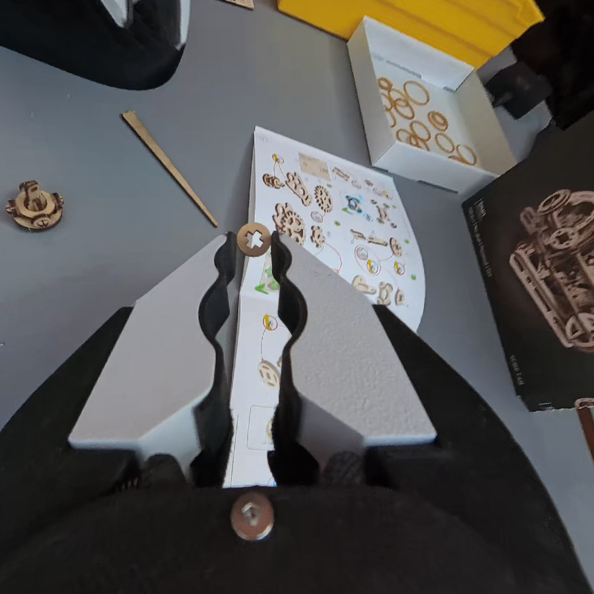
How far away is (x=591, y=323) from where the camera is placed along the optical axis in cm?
27.0

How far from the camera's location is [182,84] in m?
0.26

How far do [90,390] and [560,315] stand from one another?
0.32 meters

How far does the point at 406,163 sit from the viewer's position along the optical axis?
33.7 centimetres

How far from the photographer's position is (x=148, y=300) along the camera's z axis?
0.308 ft

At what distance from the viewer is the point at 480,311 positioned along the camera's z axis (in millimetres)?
330

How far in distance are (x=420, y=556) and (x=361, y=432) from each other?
2.0cm

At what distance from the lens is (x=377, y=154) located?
0.33 metres

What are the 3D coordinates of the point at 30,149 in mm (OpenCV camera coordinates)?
(-160, -88, 191)

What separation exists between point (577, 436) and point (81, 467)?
38.1 cm

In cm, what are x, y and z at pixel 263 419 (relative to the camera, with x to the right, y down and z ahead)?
(-2.0, 6.7, 20.4)

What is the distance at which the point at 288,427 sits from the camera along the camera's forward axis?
0.08 meters

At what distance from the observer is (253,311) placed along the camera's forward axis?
0.22 meters

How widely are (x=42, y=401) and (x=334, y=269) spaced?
20.2 cm

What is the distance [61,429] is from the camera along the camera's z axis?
0.06m

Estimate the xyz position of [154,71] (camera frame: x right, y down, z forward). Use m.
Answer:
(-0.105, -0.167, 0.240)

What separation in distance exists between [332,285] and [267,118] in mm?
246
